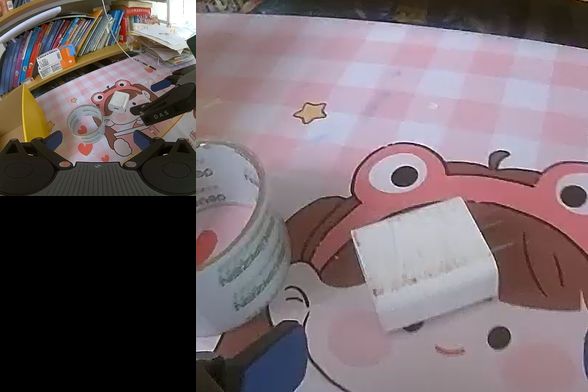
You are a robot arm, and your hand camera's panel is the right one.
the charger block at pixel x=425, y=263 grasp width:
50 mm
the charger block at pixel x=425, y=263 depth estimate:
212 mm
